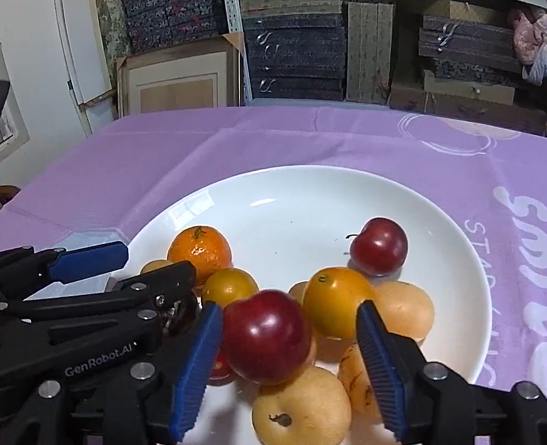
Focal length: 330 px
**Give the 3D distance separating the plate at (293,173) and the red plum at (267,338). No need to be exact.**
Close to 19 cm.

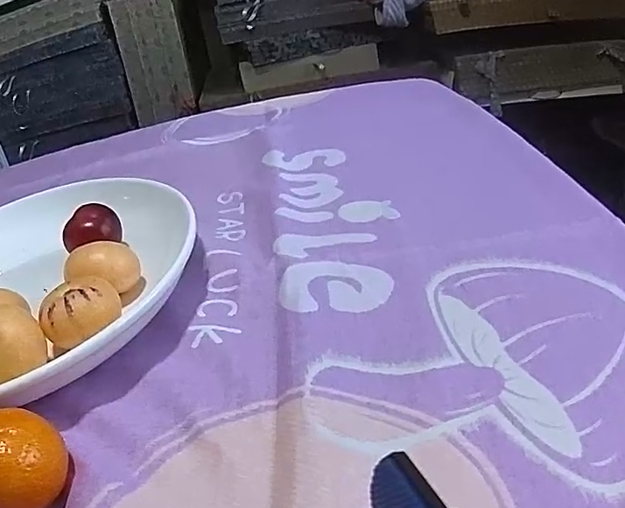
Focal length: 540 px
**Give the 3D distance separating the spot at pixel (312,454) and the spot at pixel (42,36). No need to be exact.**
Close to 133 cm.

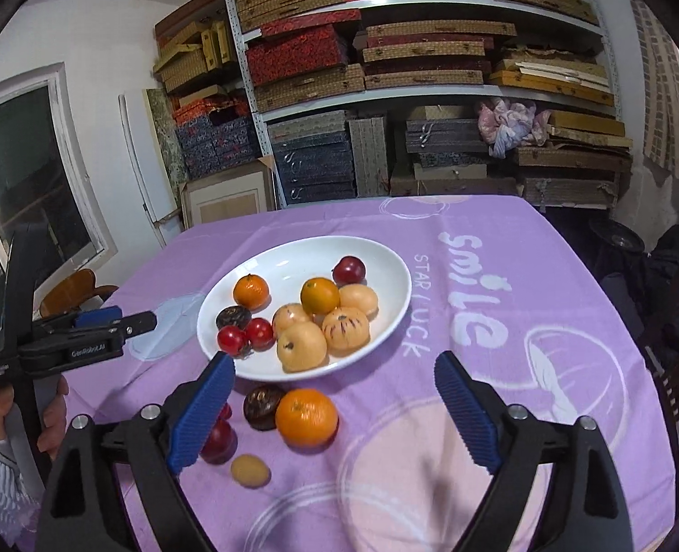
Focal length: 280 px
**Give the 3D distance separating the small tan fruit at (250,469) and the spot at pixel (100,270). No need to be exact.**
Close to 140 cm.

